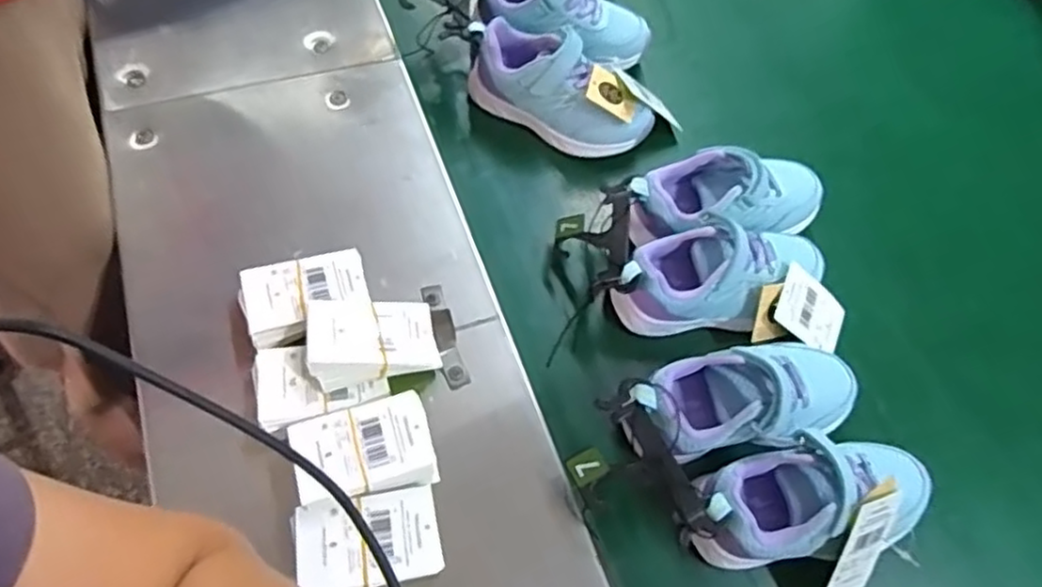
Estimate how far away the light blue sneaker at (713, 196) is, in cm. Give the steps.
Opposite edges: (631, 203), (823, 188)
Actual size across the view ≈ 15.5 cm
Size in the image = √((823 − 631)² + (203 − 188)²) = 193 px
Focal length ≈ 690 px
Distance from the camera = focal length × actual size ÷ size in the image = 690 × 15.5 ÷ 193 = 55.4 cm
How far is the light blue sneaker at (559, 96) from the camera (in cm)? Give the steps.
Opposite edges: (480, 40), (651, 131)
Actual size across the view ≈ 16.6 cm
Size in the image = √((651 − 480)² + (131 − 40)²) = 194 px
Distance from the camera = focal length × actual size ÷ size in the image = 690 × 16.6 ÷ 194 = 59.0 cm
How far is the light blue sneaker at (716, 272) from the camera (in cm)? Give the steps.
Opposite edges: (609, 291), (823, 277)
Actual size across the view ≈ 16.3 cm
Size in the image = √((823 − 609)² + (291 − 277)²) = 214 px
Distance from the camera = focal length × actual size ÷ size in the image = 690 × 16.3 ÷ 214 = 52.6 cm
